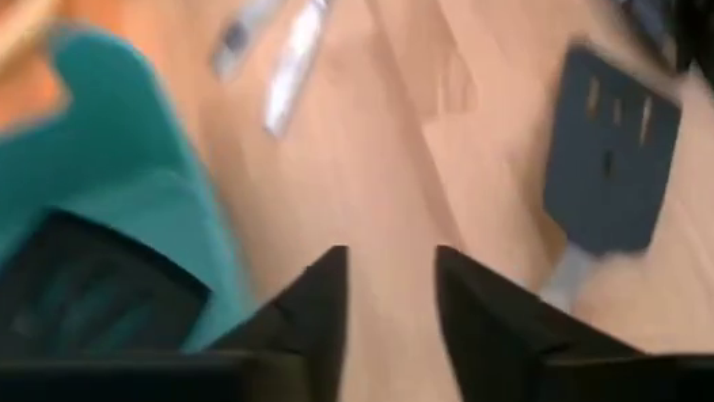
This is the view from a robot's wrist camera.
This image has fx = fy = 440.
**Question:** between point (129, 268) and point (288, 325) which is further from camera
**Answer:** point (129, 268)

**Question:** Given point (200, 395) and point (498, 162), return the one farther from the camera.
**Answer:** point (498, 162)

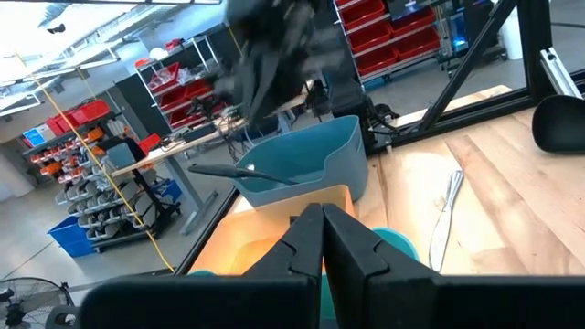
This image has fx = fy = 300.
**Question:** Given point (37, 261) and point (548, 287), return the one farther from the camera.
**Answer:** point (37, 261)

